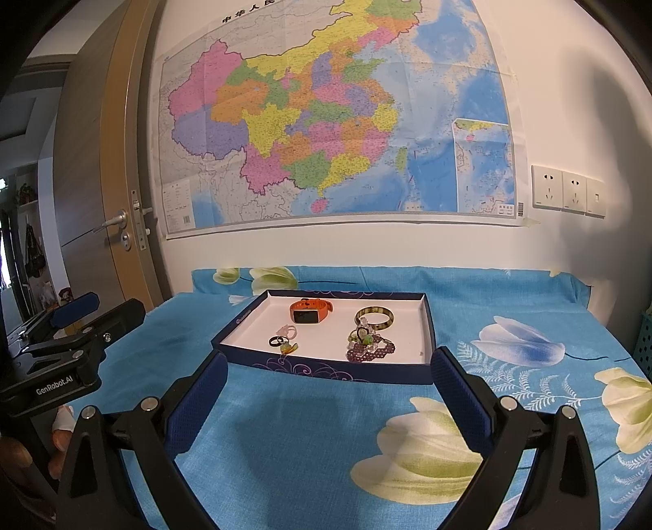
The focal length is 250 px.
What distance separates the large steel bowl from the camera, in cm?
I don't see a large steel bowl.
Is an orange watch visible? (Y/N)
Y
